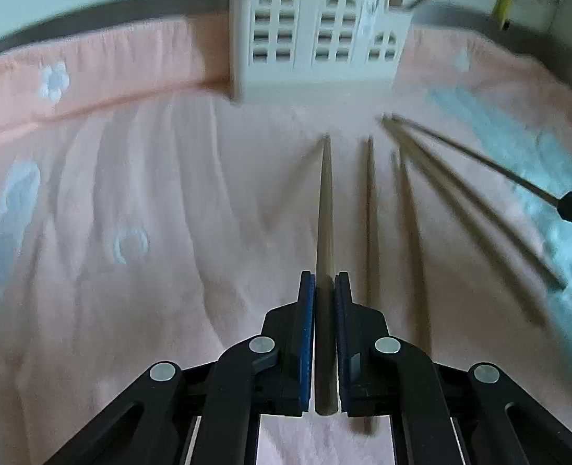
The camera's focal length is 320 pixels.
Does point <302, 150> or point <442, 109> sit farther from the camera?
point <442, 109>
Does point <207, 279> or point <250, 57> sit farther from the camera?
point <250, 57>
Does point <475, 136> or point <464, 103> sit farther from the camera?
point <464, 103>
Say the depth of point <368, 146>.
272 mm
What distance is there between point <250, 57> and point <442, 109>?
235 mm
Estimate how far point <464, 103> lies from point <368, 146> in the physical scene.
208 mm
